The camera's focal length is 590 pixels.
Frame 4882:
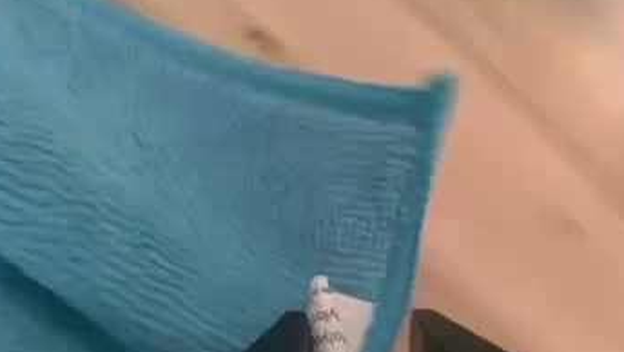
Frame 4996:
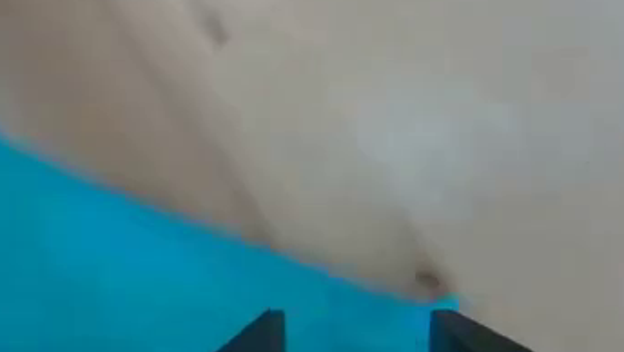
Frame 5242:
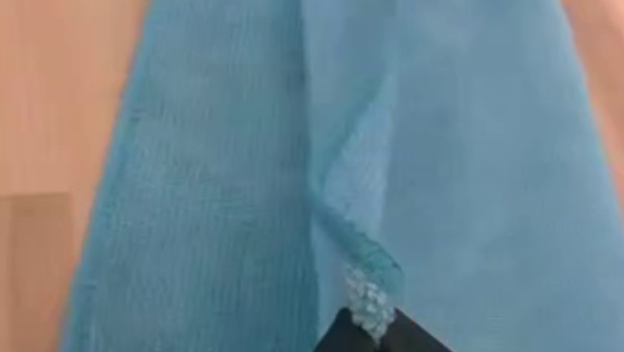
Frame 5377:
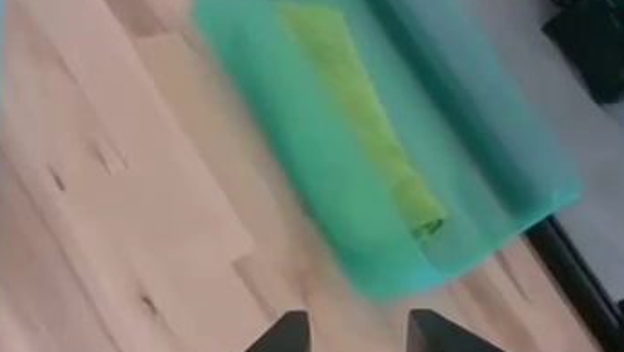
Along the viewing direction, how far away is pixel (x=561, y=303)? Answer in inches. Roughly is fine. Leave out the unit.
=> 18
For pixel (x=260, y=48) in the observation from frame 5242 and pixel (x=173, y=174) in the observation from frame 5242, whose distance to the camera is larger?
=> pixel (x=260, y=48) in the observation from frame 5242
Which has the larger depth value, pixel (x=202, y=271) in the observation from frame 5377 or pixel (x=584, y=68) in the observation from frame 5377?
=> pixel (x=584, y=68) in the observation from frame 5377
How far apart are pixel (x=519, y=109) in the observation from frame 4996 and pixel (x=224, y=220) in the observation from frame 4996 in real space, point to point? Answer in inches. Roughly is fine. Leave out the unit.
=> 3
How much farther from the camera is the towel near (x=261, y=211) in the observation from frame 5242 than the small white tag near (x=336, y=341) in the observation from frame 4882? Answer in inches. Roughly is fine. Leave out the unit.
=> 2
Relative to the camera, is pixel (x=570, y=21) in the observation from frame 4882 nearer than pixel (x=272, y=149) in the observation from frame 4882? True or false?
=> False.
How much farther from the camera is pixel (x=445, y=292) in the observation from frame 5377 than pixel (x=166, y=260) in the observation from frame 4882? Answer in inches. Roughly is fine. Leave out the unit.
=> 10
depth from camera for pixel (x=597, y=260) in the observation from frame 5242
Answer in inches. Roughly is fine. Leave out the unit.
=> 7
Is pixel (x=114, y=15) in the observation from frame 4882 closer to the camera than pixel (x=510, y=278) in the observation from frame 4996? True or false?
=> False.
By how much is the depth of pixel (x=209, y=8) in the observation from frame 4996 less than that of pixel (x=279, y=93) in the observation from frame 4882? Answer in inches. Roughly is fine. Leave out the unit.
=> 1
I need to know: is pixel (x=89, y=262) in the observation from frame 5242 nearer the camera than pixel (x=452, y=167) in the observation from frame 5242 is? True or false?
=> True.
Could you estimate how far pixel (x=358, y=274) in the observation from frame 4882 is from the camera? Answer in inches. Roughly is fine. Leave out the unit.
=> 6
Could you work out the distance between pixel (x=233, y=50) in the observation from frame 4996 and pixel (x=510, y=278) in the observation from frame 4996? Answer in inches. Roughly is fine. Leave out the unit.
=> 3
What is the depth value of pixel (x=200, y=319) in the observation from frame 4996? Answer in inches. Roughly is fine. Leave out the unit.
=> 5
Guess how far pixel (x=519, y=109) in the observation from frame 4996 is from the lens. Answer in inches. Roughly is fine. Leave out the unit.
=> 5
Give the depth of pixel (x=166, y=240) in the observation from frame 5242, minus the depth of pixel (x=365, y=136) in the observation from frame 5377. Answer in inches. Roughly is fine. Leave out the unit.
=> -9
